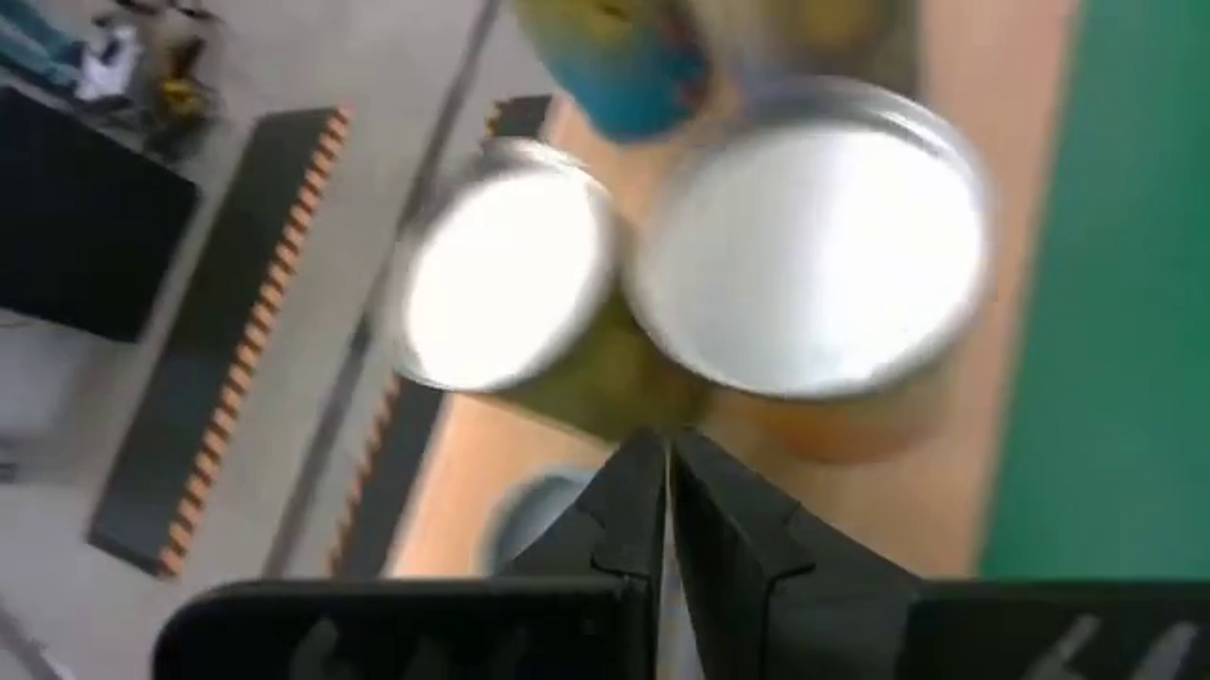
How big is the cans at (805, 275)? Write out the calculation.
True span: about 6.5 cm
Endpoints: (748, 391), (896, 95)
Span in pixels = sqrt((896 - 748)^2 + (391 - 95)^2) = 331 px
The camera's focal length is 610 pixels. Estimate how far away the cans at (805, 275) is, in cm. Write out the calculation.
Depth = focal length * true span / span in pixels = 610 * 6.5 / 331 = 12.0 cm
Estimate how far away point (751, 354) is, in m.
0.118
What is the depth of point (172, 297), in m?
1.989
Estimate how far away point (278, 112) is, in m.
2.080
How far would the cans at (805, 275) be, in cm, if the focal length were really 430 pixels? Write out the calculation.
Depth = focal length * true span / span in pixels = 430 * 6.5 / 331 = 8.4 cm
